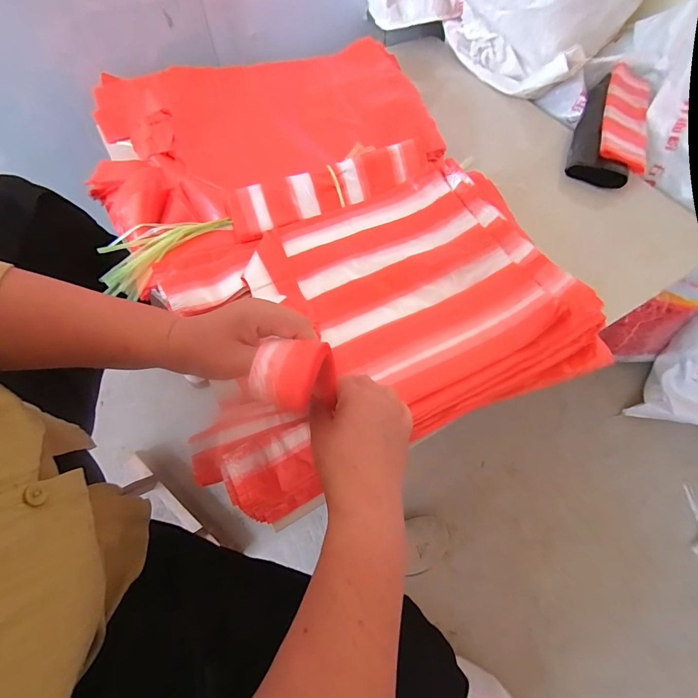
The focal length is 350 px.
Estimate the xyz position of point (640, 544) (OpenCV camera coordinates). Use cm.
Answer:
(58.3, 39.0, 70.7)

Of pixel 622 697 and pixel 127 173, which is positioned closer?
pixel 127 173

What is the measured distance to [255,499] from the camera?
0.34 m

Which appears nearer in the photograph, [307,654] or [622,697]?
[307,654]

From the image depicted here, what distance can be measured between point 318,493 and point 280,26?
944mm

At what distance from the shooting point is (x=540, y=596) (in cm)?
70.1

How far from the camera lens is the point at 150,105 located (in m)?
0.62

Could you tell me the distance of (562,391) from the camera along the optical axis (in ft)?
2.83

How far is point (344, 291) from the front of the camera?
1.488ft

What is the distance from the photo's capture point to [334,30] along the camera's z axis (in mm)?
804

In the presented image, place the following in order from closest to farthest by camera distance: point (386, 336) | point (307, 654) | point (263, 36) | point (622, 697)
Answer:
point (307, 654) → point (386, 336) → point (622, 697) → point (263, 36)

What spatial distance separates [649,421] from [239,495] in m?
0.94

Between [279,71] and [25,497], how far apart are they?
773 millimetres

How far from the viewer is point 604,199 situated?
60.8 cm

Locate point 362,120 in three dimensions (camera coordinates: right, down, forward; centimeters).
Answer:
(2.3, -38.1, 59.1)

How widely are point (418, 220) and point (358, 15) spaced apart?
0.65 meters

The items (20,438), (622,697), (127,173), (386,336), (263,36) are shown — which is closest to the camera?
(20,438)

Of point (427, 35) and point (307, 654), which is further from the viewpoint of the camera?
point (427, 35)

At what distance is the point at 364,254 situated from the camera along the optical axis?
478mm

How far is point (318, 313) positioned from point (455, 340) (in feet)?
0.56

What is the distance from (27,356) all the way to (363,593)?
0.32m

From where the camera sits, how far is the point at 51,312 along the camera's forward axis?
10.83 inches

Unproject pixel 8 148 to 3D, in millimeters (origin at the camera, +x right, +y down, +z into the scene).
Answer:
(-669, -395, 694)
